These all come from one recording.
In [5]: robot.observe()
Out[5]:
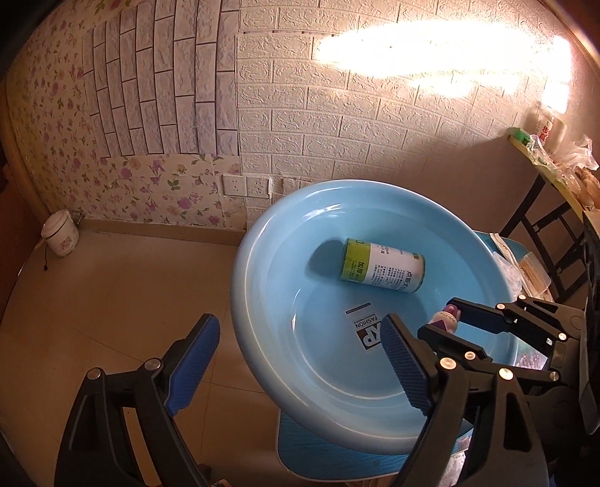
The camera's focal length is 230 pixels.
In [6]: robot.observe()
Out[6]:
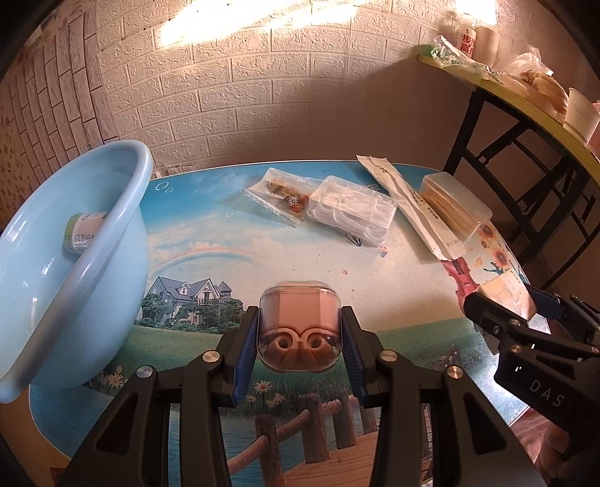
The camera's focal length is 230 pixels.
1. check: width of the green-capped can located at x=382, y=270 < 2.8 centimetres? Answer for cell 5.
No
